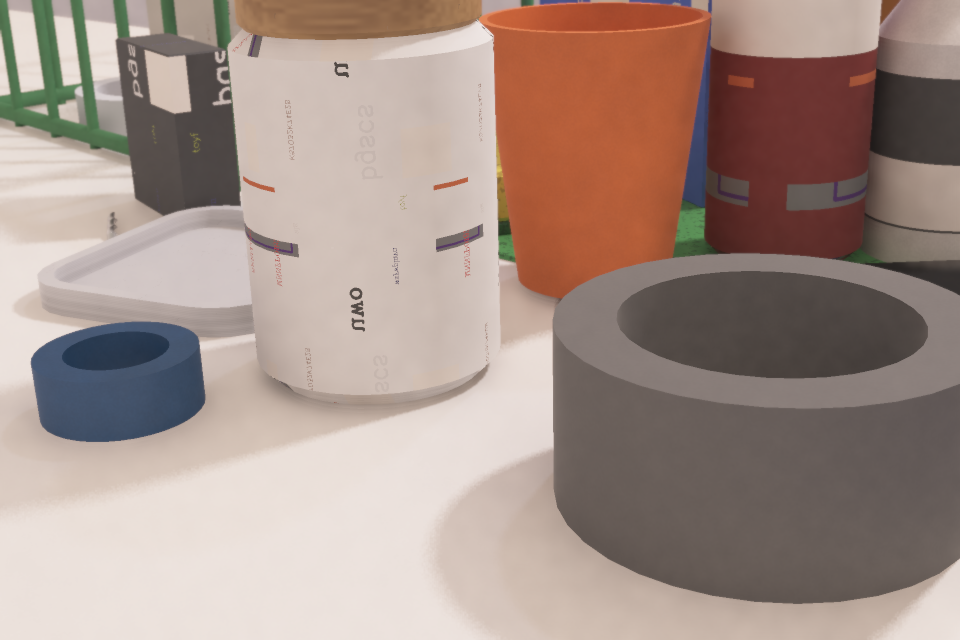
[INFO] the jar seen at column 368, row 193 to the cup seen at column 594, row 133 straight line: 10.7 cm.
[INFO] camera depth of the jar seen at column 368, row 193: 36.8 cm.
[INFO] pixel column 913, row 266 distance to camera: 47.4 cm.
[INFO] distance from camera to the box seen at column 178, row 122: 56.5 cm.
